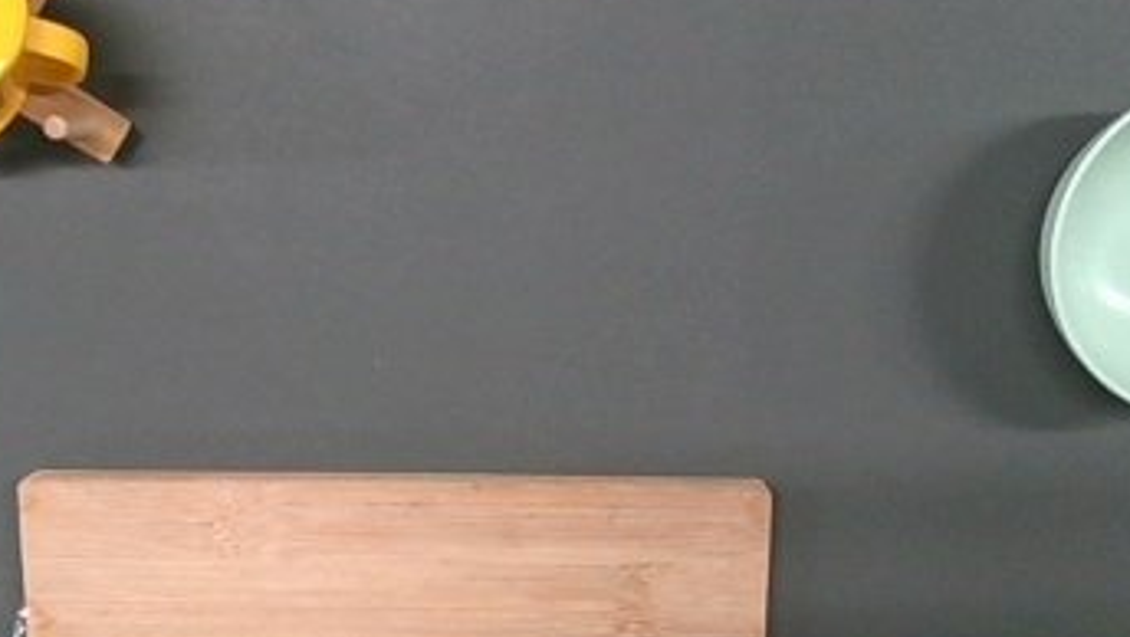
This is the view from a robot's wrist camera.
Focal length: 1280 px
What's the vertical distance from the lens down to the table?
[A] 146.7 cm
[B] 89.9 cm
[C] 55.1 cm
C
